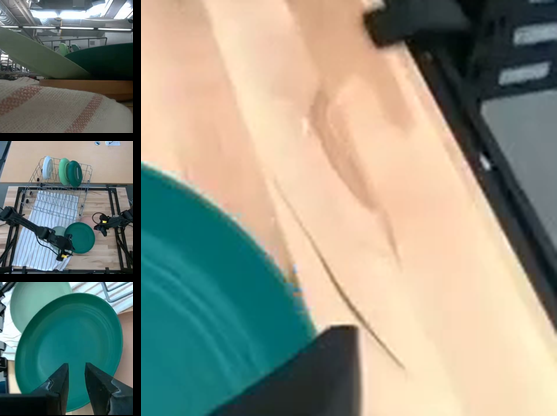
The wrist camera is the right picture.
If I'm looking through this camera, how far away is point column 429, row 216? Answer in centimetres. 36.4
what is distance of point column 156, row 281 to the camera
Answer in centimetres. 27.3
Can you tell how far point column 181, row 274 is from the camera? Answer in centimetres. 27.1
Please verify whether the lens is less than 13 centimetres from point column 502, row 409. no
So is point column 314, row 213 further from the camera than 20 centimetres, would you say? yes
